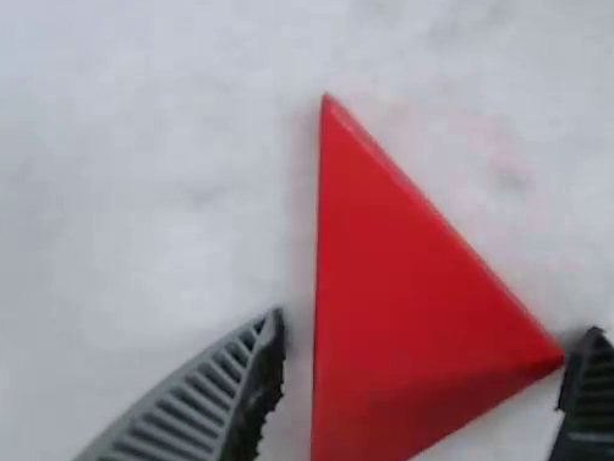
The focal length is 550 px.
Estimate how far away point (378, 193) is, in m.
0.10
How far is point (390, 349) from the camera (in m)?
0.12
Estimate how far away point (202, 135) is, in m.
0.10
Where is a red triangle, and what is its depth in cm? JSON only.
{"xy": [426, 342], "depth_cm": 11.4}
